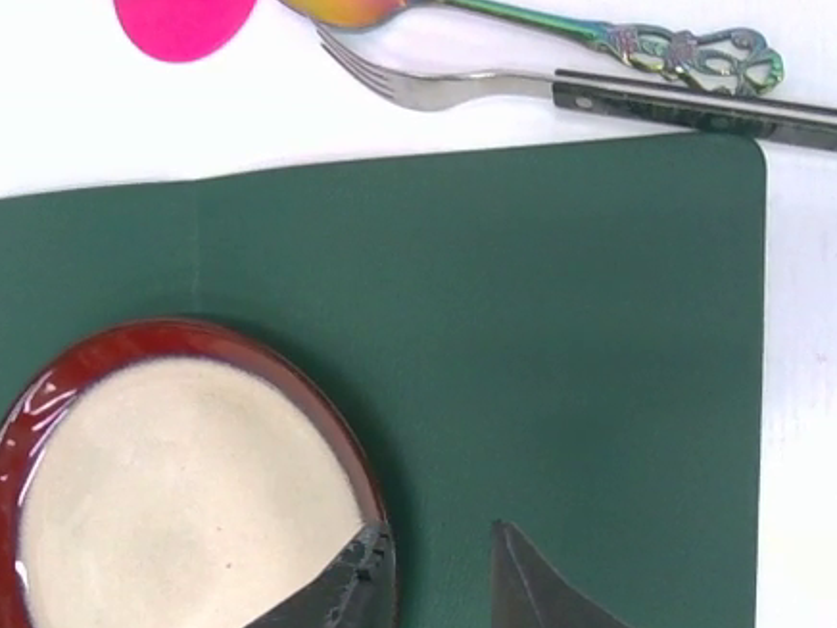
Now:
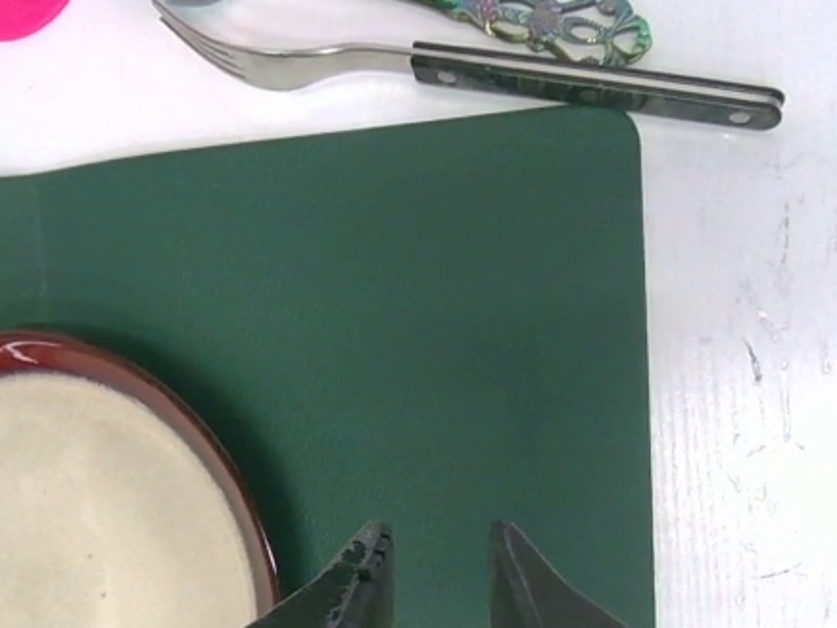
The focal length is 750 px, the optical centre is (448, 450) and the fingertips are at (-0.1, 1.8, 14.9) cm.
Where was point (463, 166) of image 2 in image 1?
[594, 185]
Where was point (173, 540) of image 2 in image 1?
[297, 519]
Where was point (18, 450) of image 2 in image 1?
[164, 426]
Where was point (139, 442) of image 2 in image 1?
[273, 427]
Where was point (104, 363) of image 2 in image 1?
[250, 352]
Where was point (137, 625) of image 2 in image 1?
[256, 595]
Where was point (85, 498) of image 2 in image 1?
[220, 474]
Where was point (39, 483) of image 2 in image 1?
[179, 457]
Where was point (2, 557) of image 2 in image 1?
[140, 524]
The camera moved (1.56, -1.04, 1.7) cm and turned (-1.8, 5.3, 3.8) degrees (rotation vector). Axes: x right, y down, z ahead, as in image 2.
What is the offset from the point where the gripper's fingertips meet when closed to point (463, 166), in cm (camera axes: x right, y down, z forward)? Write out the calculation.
Match in image 1: (594, 185)
Lens distortion: small
Without the rotation = (594, 185) rotated by (1.8, -5.3, -3.8) degrees = (506, 155)
Disparity in x = 506 - 463 = 43 px
Pixels from centre = 506 - 448 = 58 px
Depth = (focal length · move right - pixels from centre · move ahead) / disparity = (750 · 1.56 - 58 · 1.7) / 43 = (1170 - 98.6) / 43 = 1071.4 / 43 = 24.9 cm
Right of the camera = (x - centre x) · depth / focal length = (463 - 448) · 24.9 / 750 = 0.5 cm
Down from the camera = (y - centre y) · depth / focal length = (166 - 450) · 24.9 / 750 = -9.4 cm
Offset = (right, down, depth) - fingertips = (0.5, -9.4, 24.9) - (-0.1, 1.8, 14.9) = (0.6, -11.2, 10.0) cm
Would the fingertips close on that exact spot? no
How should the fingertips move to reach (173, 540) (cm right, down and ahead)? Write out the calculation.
Match in image 1: (297, 519)
Lens distortion: small
Without the rotation = (297, 519) rotated by (1.8, -5.3, -3.8) degrees = (228, 509)
Disparity in x = 228 - 173 = 55 px
Pixels from centre = 228 - 448 = -220 px
Depth = (focal length · move right - pixels from centre · move ahead) / disparity = (750 · 1.56 - (-220) · 1.7) / 55 = (1170 - (-374)) / 55 = 1544 / 55 = 28.1 cm
Right of the camera = (x - centre x) · depth / focal length = (173 - 448) · 28.1 / 750 = -10.3 cm
Down from the camera = (y - centre y) · depth / focal length = (540 - 450) · 28.1 / 750 = 3.4 cm
Offset = (right, down, depth) - fingertips = (-10.3, 3.4, 28.1) - (-0.1, 1.8, 14.9) = (-10.2, 1.6, 13.2) cm
Would the fingertips close on that exact spot? no
